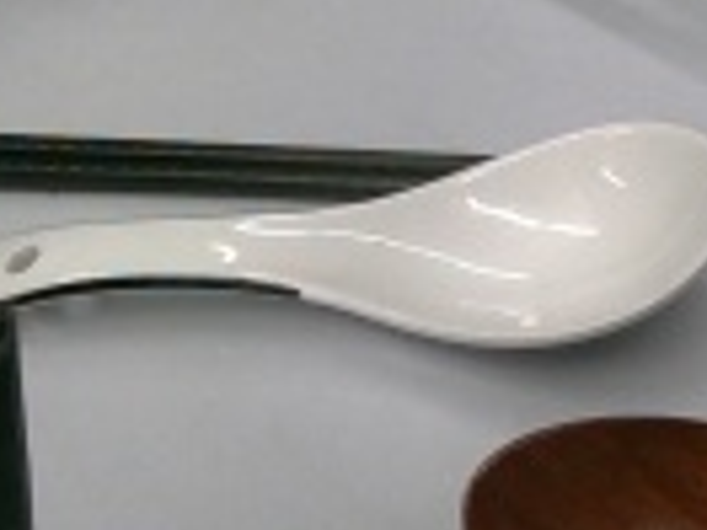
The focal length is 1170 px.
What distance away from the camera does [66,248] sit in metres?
0.194

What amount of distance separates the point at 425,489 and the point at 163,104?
0.107 meters

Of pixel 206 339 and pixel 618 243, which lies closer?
pixel 618 243

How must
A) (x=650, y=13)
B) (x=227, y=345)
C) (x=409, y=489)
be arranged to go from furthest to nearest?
(x=650, y=13)
(x=227, y=345)
(x=409, y=489)

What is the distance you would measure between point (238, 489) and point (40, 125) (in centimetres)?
10.2

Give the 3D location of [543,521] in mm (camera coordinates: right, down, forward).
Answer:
(24, 32, 142)

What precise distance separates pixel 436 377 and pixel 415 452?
1.4 cm

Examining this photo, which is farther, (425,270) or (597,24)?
(597,24)

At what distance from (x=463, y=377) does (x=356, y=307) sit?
0.064 ft

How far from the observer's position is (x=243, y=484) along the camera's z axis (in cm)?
17.2

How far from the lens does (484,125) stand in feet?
0.707

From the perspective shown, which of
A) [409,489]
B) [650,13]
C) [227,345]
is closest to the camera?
[409,489]

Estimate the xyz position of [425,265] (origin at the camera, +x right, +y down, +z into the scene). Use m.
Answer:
(0.012, 0.000, 0.182)

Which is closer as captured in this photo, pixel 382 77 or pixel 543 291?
pixel 543 291

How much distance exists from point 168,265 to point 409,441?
4.8 cm

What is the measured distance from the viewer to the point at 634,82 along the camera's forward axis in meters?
0.216

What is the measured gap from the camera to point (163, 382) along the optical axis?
0.618ft

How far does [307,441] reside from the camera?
0.175 metres

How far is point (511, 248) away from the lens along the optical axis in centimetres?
17.9

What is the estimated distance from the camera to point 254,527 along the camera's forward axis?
0.167 metres

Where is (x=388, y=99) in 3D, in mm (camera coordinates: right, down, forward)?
(7, -32, 225)

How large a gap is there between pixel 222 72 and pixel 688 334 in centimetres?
11.3

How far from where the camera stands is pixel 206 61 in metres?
0.243
